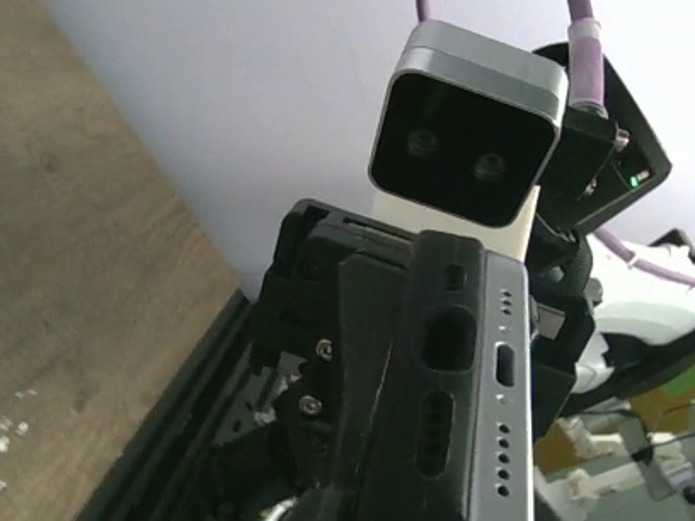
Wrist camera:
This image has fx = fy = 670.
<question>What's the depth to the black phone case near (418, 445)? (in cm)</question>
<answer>8 cm.</answer>
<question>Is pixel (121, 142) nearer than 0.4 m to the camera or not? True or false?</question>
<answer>False.</answer>
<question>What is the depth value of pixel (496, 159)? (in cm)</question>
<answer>17 cm.</answer>
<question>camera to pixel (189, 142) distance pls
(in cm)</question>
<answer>77 cm.</answer>
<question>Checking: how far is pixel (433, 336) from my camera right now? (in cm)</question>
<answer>9 cm.</answer>
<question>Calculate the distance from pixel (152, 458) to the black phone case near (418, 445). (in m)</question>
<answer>0.47 m.</answer>
